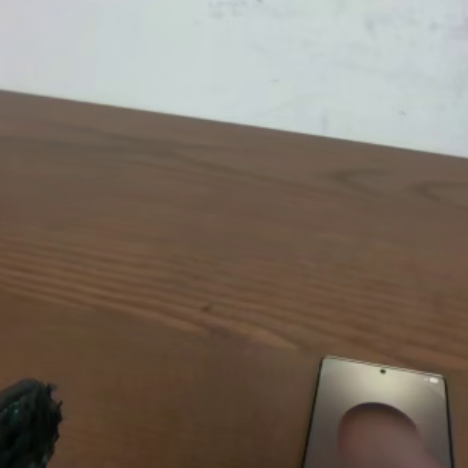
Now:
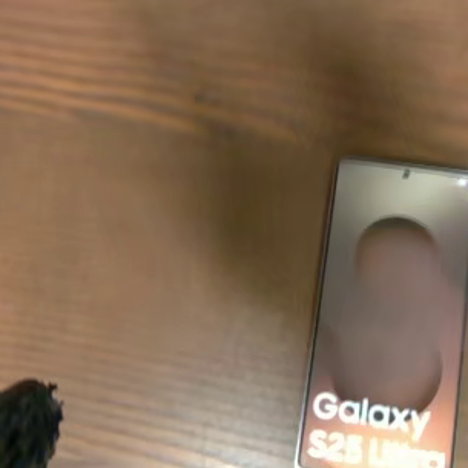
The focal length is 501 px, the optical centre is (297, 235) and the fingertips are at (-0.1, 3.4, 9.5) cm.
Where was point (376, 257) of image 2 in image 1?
[358, 434]
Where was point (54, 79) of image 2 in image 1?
[88, 286]
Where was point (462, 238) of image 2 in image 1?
[439, 421]
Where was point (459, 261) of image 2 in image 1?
[439, 442]
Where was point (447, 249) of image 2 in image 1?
[426, 431]
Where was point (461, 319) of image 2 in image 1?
out of view
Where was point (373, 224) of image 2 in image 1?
[354, 407]
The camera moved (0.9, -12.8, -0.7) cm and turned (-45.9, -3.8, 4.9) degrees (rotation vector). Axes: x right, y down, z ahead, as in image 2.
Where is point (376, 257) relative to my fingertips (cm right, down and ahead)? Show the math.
Match in image 1: (358, 434)
Lens distortion: small
Without the rotation = (358, 434) rotated by (45.9, 3.8, -4.9) degrees = (395, 2)
Disparity in y = 2 - 257 = -255 px
Pixels from centre = 2 - 235 = -233 px
Depth = (focal length × move down - pixels from centre × move ahead) / disparity = (501 × (-12.8) - (-233) × (-0.7)) / (-255) = (-6412.8 - 163.1) / (-255) = -6575.9 / (-255) = 25.8 cm
Right of the camera = (x - centre x) × depth / focal length = (376 - 297) × 25.8 / 501 = 4.1 cm
Down from the camera = (y - centre y) × depth / focal length = (257 - 235) × 25.8 / 501 = 1.1 cm
From the fingertips = (right, down, depth) - fingertips = (4.1, 1.1, 25.8) - (-0.1, 3.4, 9.5) = (4.2, -2.3, 16.3) cm
Between the fingers? no
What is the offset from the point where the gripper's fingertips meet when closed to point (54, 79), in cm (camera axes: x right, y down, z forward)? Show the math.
Match in image 1: (88, 286)
Lens distortion: small
Without the rotation = (88, 286) rotated by (45.9, 3.8, -4.9) degrees = (62, -155)
Disparity in y = -155 - 79 = -234 px
Pixels from centre = -155 - 235 = -390 px
Depth = (focal length × move down - pixels from centre × move ahead) / disparity = (501 × (-12.8) - (-390) × (-0.7)) / (-234) = (-6412.8 - 273) / (-234) = -6685.8 / (-234) = 28.6 cm
Right of the camera ≈ -14.0 cm
Down from the camera ≈ -9.0 cm
From the fingertips = (right, down, depth) - fingertips = (-14.0, -9.0, 28.6) - (-0.1, 3.4, 9.5) = (-13.9, -12.4, 19.1) cm
Between the fingers? no
